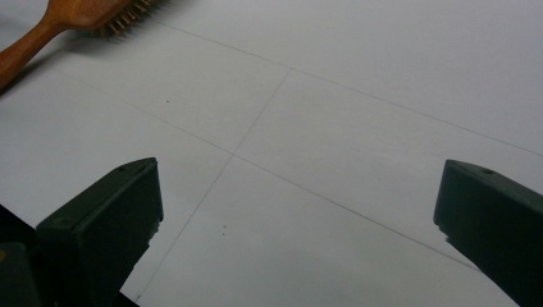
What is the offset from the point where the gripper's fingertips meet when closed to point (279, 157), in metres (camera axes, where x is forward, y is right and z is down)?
(0.086, -0.003, -0.003)

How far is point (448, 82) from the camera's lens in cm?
21.9

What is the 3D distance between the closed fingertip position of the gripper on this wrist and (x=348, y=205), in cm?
8.3

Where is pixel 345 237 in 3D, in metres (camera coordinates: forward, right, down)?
(0.170, 0.045, 0.051)

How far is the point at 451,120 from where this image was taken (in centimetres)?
20.3

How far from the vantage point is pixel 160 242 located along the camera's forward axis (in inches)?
6.89

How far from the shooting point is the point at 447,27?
24.7cm

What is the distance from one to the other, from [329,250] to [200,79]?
16.9 cm

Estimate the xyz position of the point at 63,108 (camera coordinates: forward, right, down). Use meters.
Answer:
(0.233, -0.175, -0.038)

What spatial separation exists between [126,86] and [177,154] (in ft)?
0.291

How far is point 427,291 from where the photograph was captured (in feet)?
0.503

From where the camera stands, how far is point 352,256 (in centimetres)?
16.4

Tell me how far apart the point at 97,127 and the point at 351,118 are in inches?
7.84

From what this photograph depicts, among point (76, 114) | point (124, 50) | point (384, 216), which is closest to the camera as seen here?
point (384, 216)

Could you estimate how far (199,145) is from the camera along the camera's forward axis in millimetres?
207

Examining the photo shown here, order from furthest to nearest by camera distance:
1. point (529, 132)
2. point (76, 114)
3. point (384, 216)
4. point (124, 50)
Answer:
point (124, 50) → point (76, 114) → point (529, 132) → point (384, 216)

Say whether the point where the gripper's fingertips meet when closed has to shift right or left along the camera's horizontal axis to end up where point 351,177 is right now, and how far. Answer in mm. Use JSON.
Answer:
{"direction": "right", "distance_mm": 45}

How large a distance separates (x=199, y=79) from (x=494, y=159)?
0.229m

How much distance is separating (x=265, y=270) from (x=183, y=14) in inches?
10.03

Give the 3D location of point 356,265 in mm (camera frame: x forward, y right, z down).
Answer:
(162, 50, 66)

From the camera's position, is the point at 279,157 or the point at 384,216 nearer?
the point at 384,216

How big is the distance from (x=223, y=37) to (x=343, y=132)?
14.6 cm

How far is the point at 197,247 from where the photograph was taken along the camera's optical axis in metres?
0.172

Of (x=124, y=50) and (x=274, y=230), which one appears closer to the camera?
(x=274, y=230)

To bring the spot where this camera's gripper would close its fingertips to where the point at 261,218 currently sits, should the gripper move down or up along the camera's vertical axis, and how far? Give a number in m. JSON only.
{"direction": "down", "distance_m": 0.035}

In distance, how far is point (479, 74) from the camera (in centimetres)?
22.1

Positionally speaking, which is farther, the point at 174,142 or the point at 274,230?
the point at 174,142
